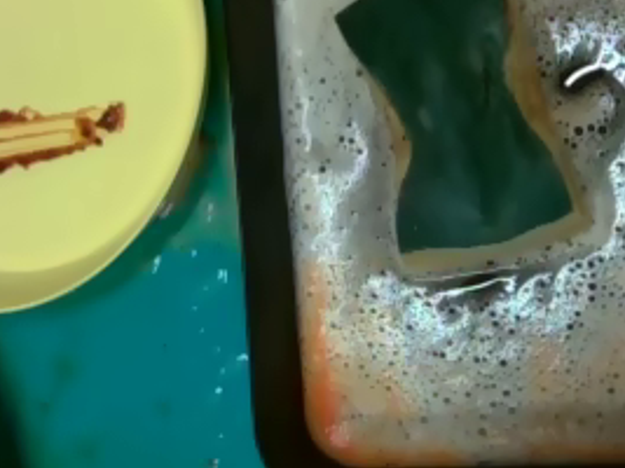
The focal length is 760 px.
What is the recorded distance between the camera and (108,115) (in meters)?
0.301

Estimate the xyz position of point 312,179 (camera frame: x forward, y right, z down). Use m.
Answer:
(0.265, 0.000, -0.019)

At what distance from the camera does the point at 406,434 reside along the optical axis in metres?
0.250

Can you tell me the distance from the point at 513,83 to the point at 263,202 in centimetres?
8.9

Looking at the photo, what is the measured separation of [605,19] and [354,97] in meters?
0.085

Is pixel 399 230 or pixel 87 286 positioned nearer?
pixel 399 230

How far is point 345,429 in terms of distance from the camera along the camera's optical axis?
25.6 centimetres

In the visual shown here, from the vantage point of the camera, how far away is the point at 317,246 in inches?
10.36

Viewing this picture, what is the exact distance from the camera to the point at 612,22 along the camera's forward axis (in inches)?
9.30

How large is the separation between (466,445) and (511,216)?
76 mm

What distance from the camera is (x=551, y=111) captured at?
24.1 centimetres

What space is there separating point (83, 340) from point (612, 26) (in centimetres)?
22.3

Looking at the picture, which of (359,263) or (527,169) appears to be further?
(359,263)

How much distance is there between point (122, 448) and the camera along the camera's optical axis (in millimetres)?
293

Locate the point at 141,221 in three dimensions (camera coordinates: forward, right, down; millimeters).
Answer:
(287, -64, -5)

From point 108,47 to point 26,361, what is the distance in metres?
0.131

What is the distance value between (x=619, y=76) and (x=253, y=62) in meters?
0.119

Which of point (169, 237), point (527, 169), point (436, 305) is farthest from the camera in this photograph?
point (169, 237)

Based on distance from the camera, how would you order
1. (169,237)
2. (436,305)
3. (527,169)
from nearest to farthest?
(527,169), (436,305), (169,237)

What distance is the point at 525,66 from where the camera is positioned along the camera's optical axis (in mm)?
235

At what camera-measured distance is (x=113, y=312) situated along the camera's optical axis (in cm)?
29.8

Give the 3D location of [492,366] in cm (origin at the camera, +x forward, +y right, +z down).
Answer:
(24.3, 5.8, 4.2)

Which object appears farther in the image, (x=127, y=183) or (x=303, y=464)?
(x=127, y=183)
